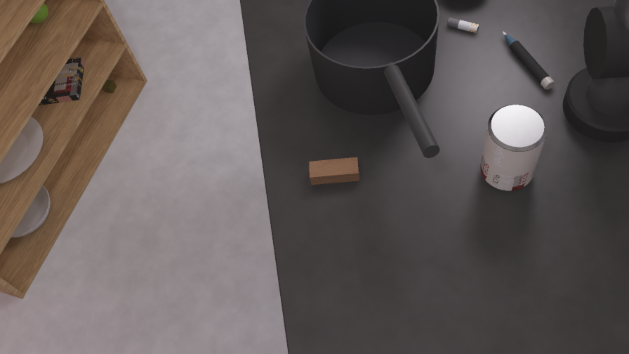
**Distance of pixel (x=71, y=219) from the lens? Give it in centimeters. Roughly is fine. Number only.**
186

**Distance of pixel (x=461, y=178) from the lens? Give it in centimeters. Roughly is fine. Number only.**
94

**Distance of the block at (x=334, y=171) from the lens? Give it in centimeters. Roughly is fine. Number only.**
94

**Distance of the can at (x=512, y=147) from the lens? Give it in centimeters. Roughly is fine. Number only.**
83

